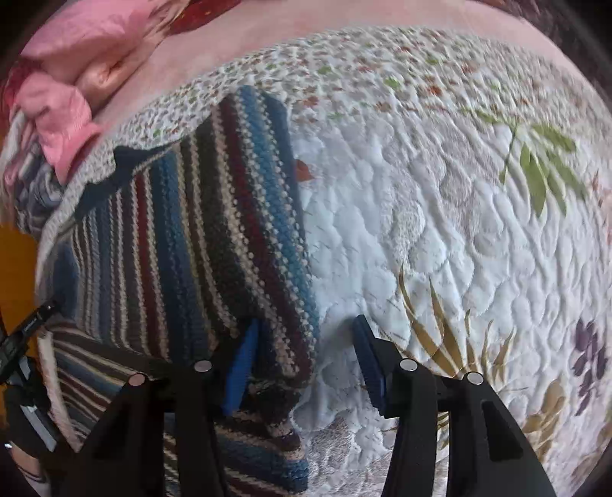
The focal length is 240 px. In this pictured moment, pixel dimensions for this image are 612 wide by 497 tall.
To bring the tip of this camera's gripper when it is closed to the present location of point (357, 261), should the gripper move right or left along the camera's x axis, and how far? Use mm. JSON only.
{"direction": "right", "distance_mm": 27}

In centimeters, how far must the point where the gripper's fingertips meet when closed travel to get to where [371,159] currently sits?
10.7

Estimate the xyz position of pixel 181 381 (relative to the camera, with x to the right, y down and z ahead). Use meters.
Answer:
(-0.041, 0.040, 0.062)

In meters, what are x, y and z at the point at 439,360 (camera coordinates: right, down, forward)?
(0.072, 0.054, 0.103)

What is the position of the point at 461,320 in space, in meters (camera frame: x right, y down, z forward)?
(0.085, 0.033, 0.104)

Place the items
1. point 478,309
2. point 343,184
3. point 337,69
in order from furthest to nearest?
1. point 337,69
2. point 343,184
3. point 478,309

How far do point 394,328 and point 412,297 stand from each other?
19mm

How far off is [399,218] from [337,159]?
5.3cm

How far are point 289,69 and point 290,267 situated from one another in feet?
0.649

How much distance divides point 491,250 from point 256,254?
131 millimetres

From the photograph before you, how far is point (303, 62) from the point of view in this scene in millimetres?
167

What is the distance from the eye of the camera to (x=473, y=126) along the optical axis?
114 millimetres

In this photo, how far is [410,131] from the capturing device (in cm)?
12.7

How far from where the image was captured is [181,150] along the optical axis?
0.143 meters

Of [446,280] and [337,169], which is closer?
[446,280]

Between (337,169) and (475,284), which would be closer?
(475,284)

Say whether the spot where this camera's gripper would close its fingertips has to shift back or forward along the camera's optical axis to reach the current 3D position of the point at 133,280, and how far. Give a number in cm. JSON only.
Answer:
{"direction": "forward", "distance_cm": 2.2}

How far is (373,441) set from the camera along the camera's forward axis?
104mm

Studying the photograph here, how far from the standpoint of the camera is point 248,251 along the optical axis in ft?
0.369

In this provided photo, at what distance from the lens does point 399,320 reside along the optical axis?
11.4 centimetres

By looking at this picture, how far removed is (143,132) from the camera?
0.715ft

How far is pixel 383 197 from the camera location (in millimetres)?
126

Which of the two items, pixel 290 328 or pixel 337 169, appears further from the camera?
pixel 337 169

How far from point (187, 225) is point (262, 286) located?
0.069 meters

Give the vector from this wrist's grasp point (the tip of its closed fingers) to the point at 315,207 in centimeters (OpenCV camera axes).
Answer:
(0.5, -6.8, 0.5)

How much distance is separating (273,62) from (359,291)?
0.785ft

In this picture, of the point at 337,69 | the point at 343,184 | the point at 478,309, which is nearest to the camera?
the point at 478,309
